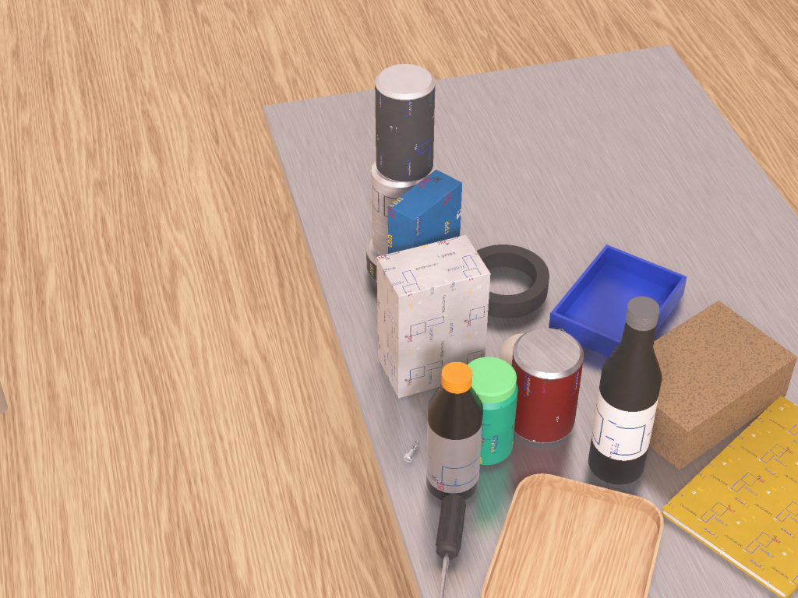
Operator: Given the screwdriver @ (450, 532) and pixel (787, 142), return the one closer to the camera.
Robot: screwdriver @ (450, 532)
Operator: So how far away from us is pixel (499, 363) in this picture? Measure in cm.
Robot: 139
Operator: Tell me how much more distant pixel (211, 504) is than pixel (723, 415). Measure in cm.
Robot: 83
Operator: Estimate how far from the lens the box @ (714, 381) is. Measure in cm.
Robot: 143
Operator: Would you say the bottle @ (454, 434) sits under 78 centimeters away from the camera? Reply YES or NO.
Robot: NO
